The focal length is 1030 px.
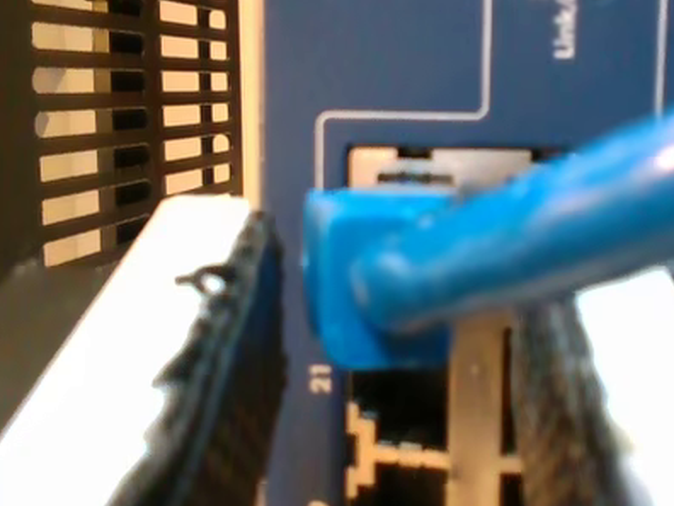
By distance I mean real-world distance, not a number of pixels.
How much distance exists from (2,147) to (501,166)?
10.05 inches

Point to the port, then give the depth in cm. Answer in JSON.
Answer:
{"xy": [438, 171], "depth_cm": 9.6}

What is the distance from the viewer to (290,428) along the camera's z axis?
0.104m

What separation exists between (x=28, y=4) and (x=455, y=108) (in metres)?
0.266

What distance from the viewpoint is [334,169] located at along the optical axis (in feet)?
0.323

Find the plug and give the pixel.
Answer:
(380, 276)

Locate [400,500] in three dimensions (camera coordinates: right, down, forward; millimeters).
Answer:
(6, 24, 103)

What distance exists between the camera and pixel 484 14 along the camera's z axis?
9.2cm

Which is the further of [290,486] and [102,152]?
[102,152]

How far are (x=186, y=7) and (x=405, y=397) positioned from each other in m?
0.381

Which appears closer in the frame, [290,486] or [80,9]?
[290,486]

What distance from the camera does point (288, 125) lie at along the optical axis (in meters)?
0.099

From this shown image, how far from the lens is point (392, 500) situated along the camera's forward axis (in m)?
0.104

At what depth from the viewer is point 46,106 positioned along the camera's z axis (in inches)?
13.48

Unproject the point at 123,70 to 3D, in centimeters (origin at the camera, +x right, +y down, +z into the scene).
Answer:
(-7.8, -6.7, 39.1)

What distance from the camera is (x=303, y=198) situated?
0.327 ft

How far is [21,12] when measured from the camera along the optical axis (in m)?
0.327

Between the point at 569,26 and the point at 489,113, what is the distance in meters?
0.010
